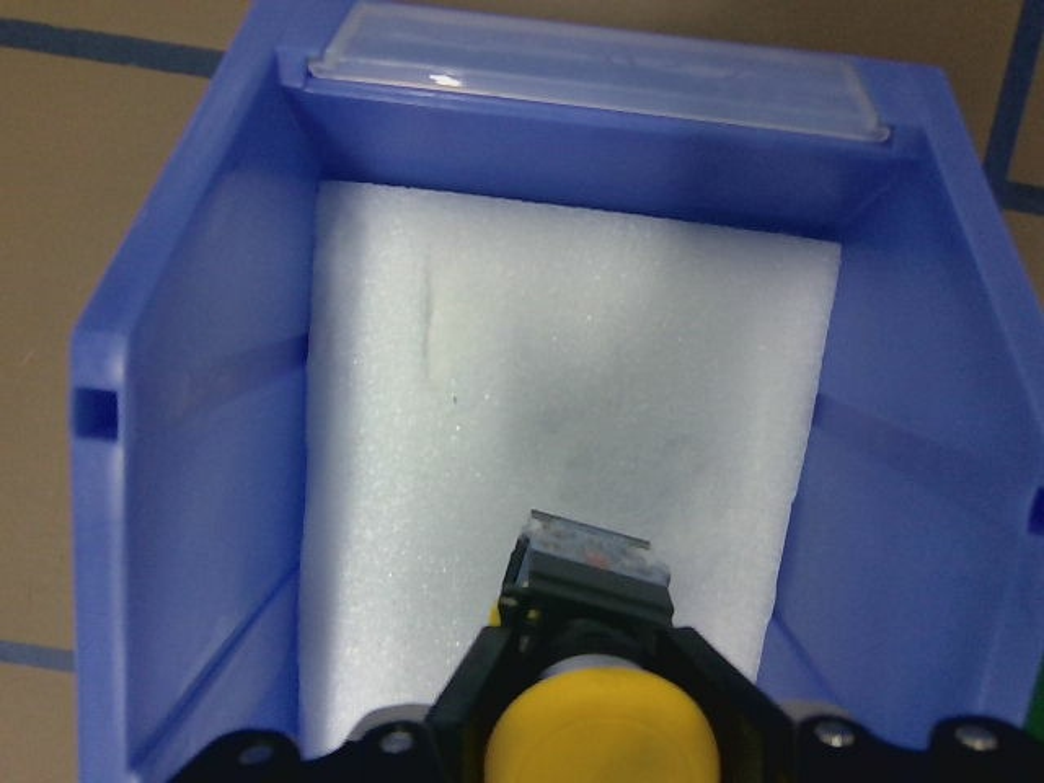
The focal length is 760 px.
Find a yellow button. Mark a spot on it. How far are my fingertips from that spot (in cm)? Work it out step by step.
Where the fingertips would meet: at (585, 665), depth ≈ 16.0 cm
Yellow button: at (589, 725), depth ≈ 11.5 cm
Ahead = object depth − fingertip depth = 11.5 − 16.0 = -4.5 cm
Right of the fingertips ≈ -0.3 cm
Down from the fingertips ≈ -0.7 cm
Total distance = √(ahead² + right² + down²) = √((-4.5)² + (-0.3)² + (-0.7)²) = 4.6 cm
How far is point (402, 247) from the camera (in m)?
0.250
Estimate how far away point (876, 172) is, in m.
0.215
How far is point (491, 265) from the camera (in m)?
0.250
